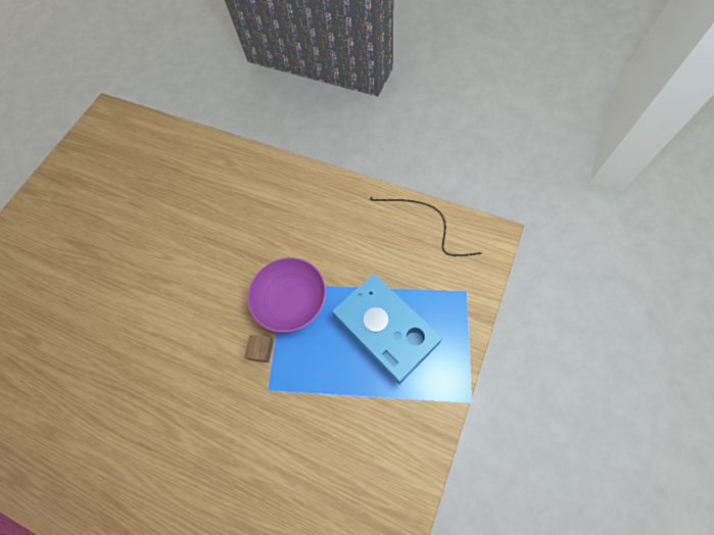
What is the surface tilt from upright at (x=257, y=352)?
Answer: approximately 90 deg
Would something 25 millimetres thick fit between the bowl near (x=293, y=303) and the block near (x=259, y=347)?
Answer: no
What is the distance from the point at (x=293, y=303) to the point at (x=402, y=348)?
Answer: approximately 262 millimetres
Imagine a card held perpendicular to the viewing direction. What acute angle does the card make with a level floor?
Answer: approximately 23 deg
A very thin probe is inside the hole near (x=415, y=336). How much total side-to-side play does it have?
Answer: approximately 36 millimetres
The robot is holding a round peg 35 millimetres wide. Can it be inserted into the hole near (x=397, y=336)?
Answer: no
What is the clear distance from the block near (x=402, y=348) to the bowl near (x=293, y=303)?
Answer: approximately 25 millimetres
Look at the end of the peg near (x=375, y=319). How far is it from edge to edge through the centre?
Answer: approximately 48 millimetres
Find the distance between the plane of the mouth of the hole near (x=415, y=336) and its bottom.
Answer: approximately 45 millimetres
